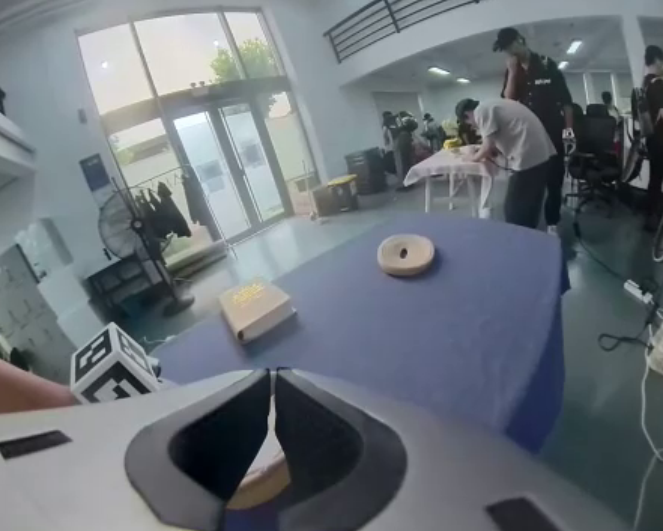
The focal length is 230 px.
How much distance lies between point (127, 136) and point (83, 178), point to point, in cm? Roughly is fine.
About 90 cm.
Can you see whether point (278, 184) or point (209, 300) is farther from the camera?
Point (278, 184), it's more distant.
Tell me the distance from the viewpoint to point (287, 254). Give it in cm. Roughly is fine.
It's 299 cm away.
